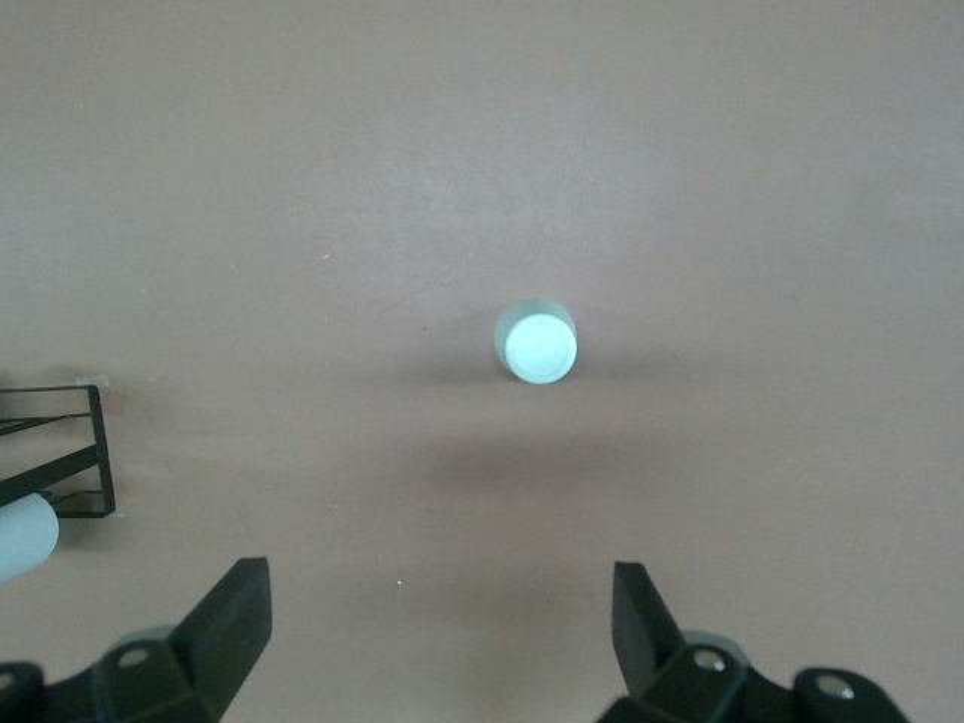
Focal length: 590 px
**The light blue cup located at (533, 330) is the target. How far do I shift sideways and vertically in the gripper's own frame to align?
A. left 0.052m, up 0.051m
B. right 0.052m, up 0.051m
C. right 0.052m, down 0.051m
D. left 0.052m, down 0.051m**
B

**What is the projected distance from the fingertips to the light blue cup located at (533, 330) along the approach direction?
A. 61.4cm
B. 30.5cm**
B

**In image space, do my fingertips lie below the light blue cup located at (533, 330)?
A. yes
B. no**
A

